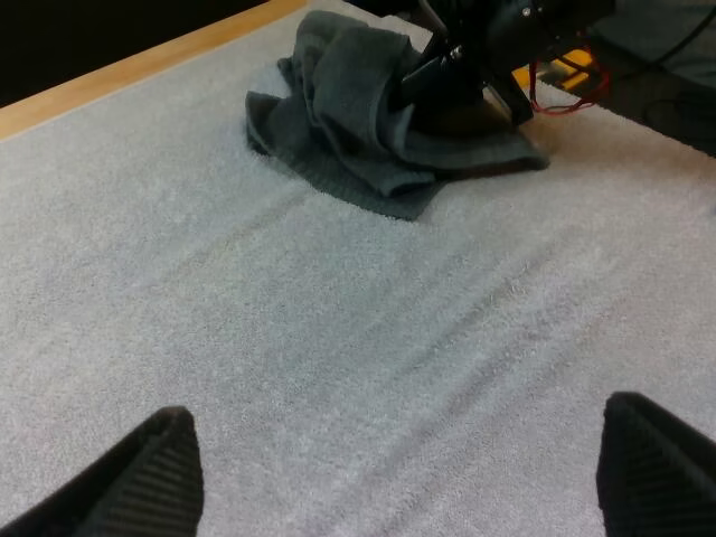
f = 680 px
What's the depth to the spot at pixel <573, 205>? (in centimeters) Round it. ~57 cm
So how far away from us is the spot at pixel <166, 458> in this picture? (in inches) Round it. ~4 in
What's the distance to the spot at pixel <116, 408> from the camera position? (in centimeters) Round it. ~43 cm
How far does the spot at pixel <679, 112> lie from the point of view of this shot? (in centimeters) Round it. ~70 cm
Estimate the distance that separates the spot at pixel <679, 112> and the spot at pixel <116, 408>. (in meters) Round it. ~0.60 m
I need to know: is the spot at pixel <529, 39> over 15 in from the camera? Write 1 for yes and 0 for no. 1
